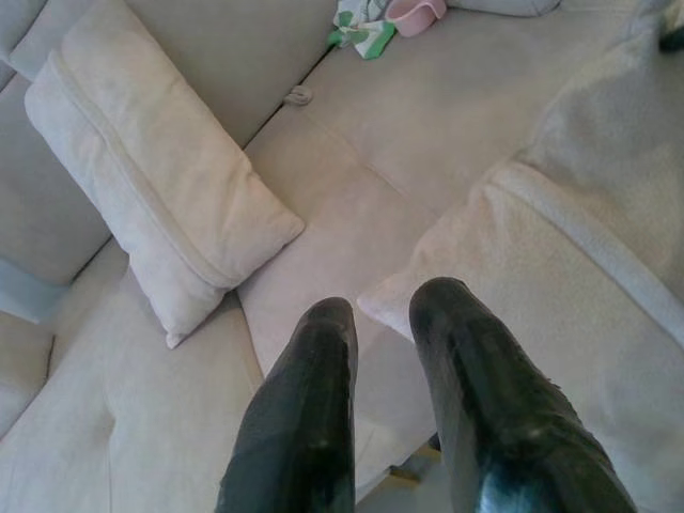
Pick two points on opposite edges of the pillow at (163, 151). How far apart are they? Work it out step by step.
Real span ~ 23.3 cm
Endpoints: (96, 206), (211, 113)
Span in pixels = sqrt((211 - 96)**2 + (206 - 113)**2) = 148 px
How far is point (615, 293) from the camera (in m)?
0.267
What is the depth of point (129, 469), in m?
0.605
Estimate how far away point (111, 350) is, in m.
0.828
